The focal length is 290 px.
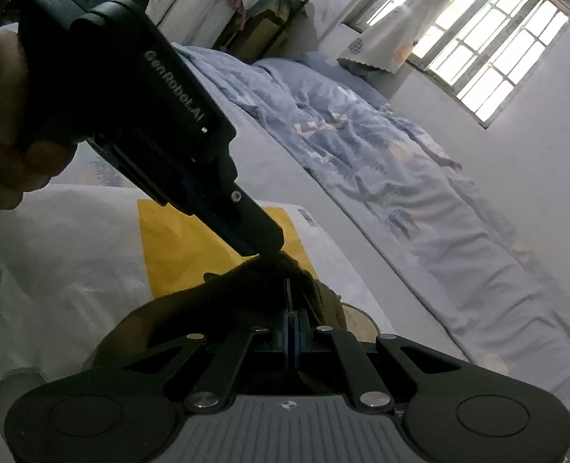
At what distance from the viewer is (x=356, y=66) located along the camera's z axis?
1222 mm

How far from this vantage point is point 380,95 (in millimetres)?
1167

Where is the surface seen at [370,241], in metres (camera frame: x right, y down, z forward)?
(0.169, 0.018, 0.560)

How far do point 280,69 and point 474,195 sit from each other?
90.2cm

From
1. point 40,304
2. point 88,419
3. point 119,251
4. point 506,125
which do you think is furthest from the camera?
point 506,125

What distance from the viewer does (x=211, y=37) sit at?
1.106 m

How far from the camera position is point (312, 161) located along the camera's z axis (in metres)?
0.636

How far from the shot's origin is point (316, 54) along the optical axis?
1.272 metres

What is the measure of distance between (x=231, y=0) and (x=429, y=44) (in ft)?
3.177

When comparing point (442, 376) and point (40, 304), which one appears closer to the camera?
point (442, 376)

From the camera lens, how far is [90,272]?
0.560 feet

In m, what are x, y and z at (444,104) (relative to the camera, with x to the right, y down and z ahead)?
(0.724, -0.591, 1.093)

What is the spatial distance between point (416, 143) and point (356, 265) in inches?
25.54

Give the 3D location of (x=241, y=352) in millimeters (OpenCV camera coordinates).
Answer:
(-12, 33, 75)

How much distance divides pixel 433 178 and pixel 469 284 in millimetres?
328

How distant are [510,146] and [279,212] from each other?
3.970ft

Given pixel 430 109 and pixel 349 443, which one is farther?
pixel 430 109

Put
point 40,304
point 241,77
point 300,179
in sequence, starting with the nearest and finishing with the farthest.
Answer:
point 40,304 < point 300,179 < point 241,77

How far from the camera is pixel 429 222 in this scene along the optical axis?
713 millimetres

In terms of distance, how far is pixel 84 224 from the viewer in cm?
18.2

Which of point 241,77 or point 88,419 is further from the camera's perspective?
point 241,77

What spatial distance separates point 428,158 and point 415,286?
0.503 metres

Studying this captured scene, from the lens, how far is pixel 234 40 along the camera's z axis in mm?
1248
